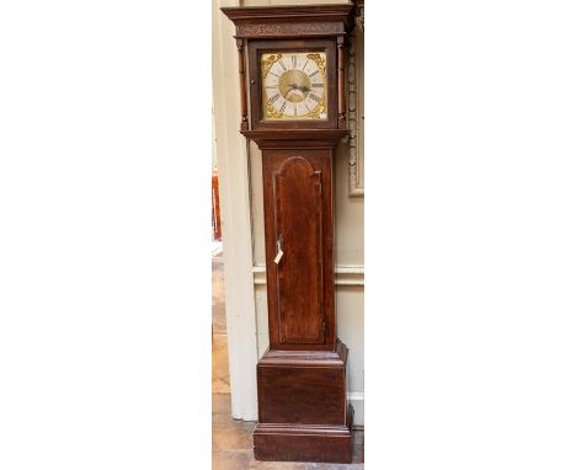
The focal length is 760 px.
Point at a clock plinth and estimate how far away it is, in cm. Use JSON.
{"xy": [303, 406], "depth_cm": 345.1}
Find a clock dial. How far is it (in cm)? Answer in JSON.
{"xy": [294, 85], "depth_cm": 318.3}
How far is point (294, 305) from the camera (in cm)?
337.8
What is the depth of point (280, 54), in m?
3.16
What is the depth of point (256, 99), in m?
3.21
